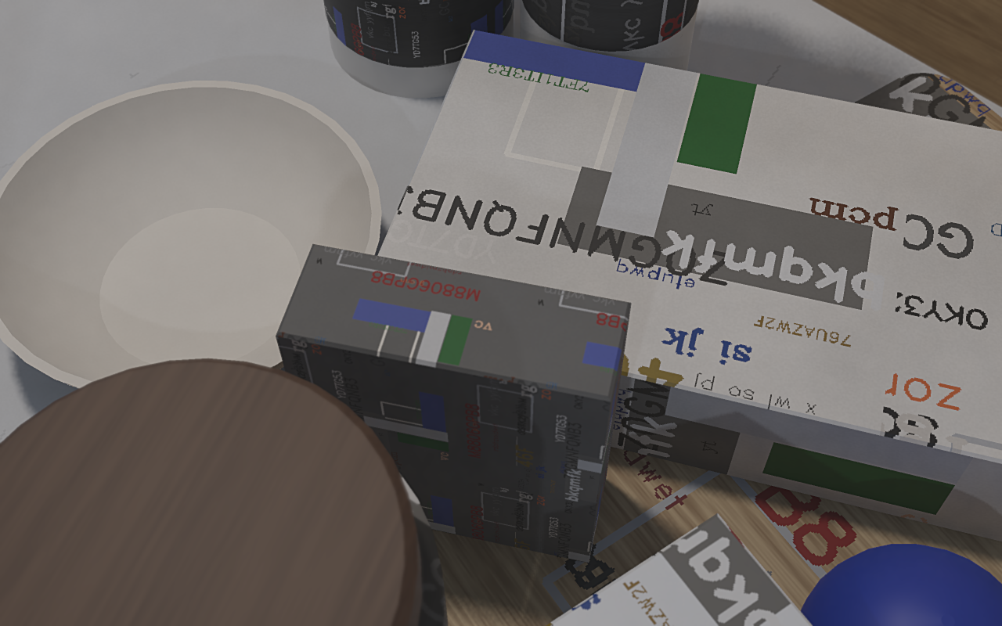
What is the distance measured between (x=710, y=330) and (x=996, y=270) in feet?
0.277

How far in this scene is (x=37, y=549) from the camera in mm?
193

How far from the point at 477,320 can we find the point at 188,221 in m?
0.162

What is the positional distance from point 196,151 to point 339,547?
0.243 m

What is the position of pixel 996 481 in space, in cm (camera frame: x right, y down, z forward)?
(12.8, 4.4, 31.8)

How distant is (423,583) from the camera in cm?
20.7

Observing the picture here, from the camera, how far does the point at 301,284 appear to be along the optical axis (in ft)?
0.934

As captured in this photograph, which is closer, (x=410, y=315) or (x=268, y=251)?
(x=410, y=315)

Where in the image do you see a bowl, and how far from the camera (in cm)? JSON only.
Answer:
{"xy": [174, 227], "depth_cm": 40.3}

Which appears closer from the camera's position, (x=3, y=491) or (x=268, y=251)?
(x=3, y=491)

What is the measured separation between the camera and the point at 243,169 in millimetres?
406

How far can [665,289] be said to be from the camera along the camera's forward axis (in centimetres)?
34.2

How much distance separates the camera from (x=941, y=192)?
36.1 centimetres

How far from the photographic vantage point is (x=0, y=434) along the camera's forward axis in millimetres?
364

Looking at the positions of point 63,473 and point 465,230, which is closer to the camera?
point 63,473

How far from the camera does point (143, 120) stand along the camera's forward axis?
0.399 m

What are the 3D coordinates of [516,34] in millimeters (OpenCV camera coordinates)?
(6, -104, 460)

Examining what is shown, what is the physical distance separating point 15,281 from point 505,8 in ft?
0.615
